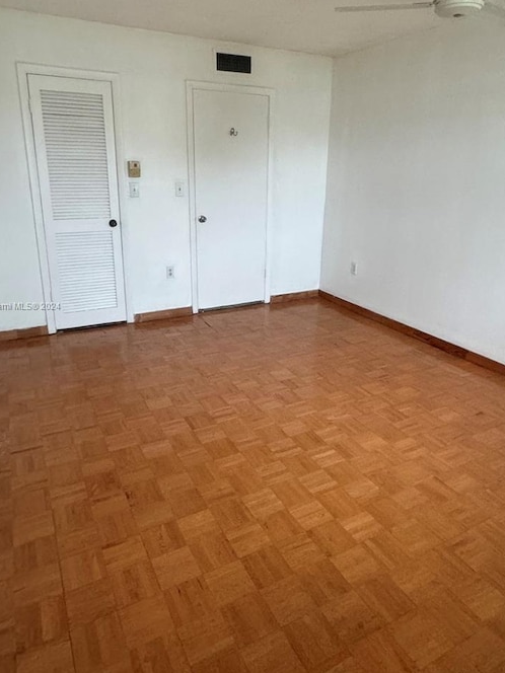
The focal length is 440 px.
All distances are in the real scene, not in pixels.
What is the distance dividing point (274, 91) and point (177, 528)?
3642mm

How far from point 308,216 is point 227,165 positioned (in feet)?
3.46

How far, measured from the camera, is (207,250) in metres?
4.02

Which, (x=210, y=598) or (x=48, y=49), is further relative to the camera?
(x=48, y=49)

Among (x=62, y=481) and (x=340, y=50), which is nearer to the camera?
(x=62, y=481)

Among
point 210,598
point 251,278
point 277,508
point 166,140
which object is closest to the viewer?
point 210,598

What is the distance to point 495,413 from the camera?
2.59 m

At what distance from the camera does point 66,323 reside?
366 centimetres

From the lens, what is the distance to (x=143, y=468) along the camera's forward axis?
2077 millimetres

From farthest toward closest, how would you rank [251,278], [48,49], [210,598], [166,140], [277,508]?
[251,278]
[166,140]
[48,49]
[277,508]
[210,598]

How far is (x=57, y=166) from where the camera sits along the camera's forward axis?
3233mm

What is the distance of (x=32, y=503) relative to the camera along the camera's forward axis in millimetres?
1869

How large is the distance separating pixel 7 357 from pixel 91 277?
89 cm

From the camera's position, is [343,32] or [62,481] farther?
[343,32]

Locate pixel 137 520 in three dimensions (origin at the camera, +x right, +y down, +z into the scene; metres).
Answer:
(-0.46, 0.72, 1.79)

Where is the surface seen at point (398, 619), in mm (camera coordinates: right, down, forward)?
(453, 877, 1427)

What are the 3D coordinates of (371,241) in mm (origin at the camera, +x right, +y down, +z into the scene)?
(1092, -877, 3956)

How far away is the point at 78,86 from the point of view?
313cm

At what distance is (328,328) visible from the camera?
3.87 meters

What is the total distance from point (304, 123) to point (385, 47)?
3.04ft

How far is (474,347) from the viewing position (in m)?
3.23

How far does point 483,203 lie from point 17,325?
361cm

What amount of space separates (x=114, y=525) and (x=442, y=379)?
7.36 ft
